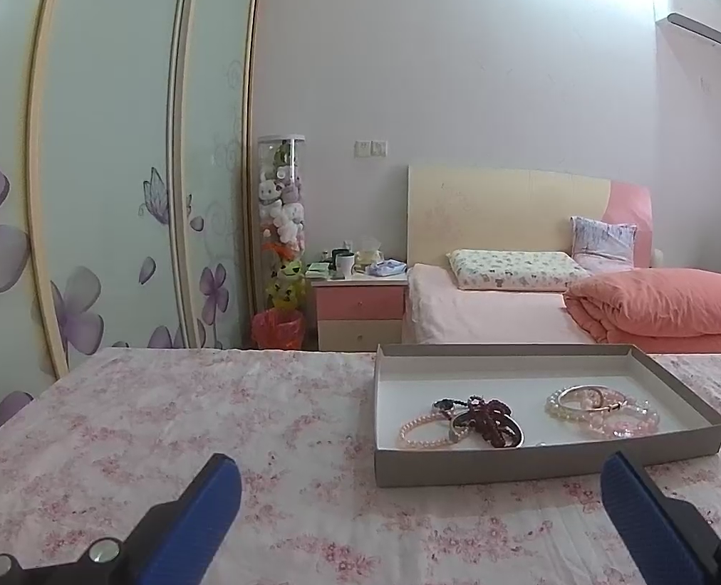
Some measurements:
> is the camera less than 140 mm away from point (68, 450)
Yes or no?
No.
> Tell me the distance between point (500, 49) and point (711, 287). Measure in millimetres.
That's roughly 1697 mm.
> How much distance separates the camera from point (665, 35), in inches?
Around 76.7 in.
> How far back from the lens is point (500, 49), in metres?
The depth is 2.097 m.
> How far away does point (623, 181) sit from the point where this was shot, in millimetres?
It's 2207 mm away.
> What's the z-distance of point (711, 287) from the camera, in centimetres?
The depth is 117.1 cm.
